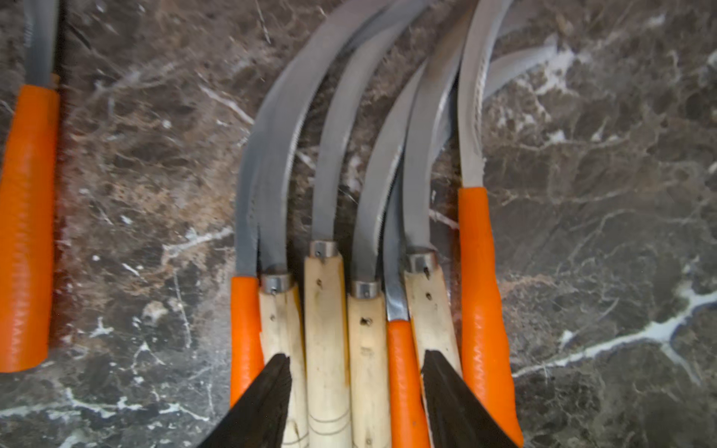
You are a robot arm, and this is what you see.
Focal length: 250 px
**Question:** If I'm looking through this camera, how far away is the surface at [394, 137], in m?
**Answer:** 0.131m

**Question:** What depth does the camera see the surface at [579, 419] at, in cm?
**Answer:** 16.0cm

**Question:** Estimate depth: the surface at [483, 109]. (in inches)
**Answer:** 5.4in

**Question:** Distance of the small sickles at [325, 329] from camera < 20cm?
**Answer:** yes

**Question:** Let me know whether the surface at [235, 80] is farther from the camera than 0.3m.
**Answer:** no

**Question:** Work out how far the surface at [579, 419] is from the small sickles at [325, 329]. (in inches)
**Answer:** 6.9in

